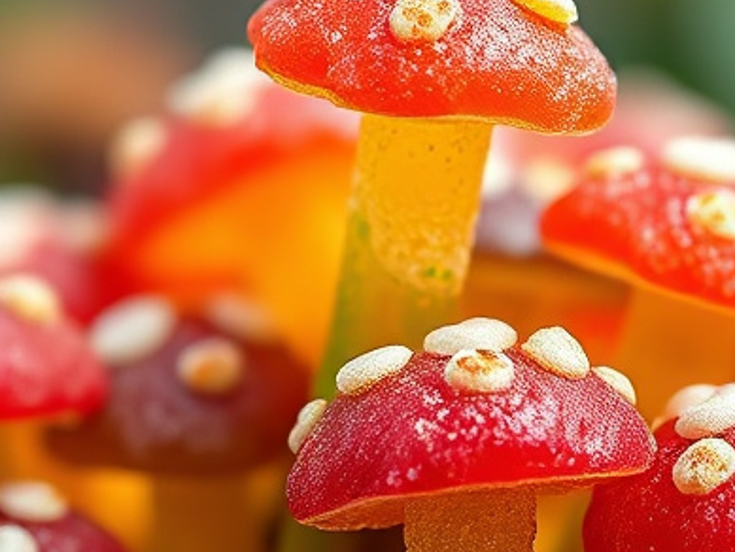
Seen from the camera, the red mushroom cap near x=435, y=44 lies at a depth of 0.13 metres.
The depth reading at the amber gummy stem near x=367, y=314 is 0.15 metres.
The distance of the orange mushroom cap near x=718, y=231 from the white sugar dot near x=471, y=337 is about 0.02 metres.
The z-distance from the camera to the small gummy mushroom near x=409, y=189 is 0.14 metres.
